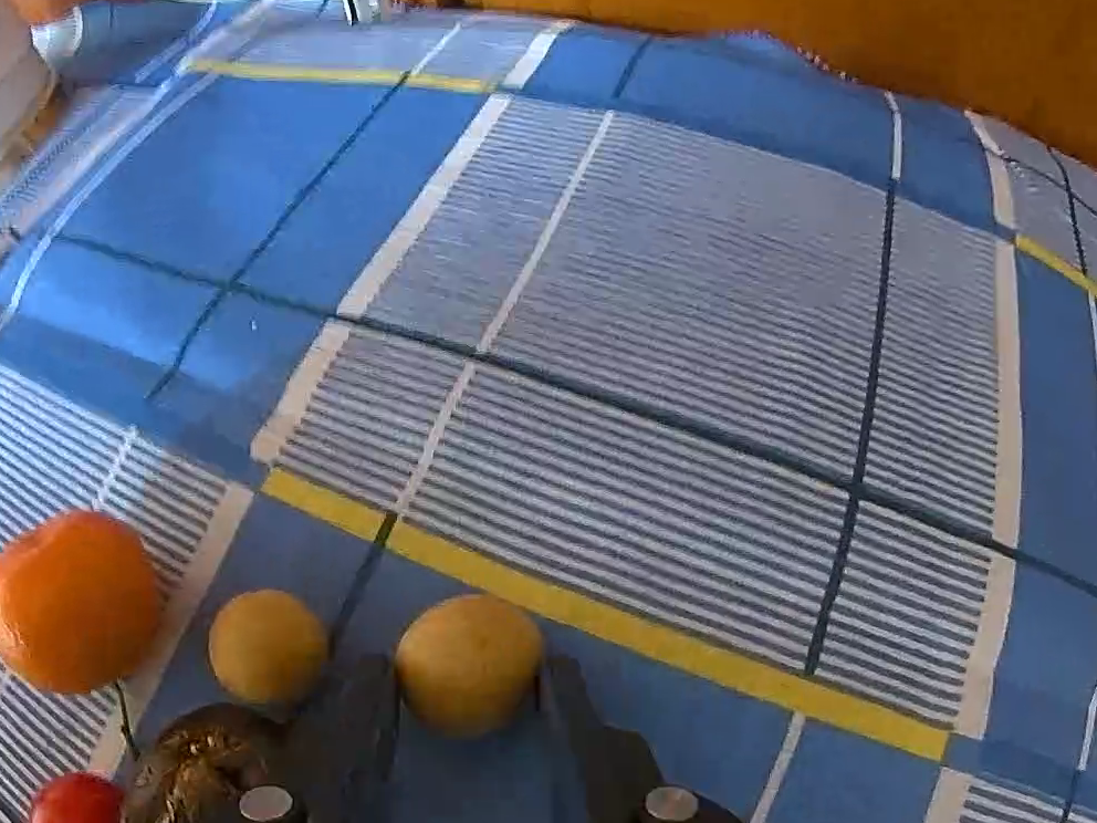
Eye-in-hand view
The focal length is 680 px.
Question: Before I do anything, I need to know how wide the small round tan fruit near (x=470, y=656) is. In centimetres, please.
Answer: Around 2.4 cm.

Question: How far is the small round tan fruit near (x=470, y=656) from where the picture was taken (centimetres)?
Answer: Around 11.5 cm.

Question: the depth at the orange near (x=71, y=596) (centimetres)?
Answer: Around 11.8 cm.

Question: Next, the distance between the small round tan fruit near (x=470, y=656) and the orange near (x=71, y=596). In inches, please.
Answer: Around 3.1 in.

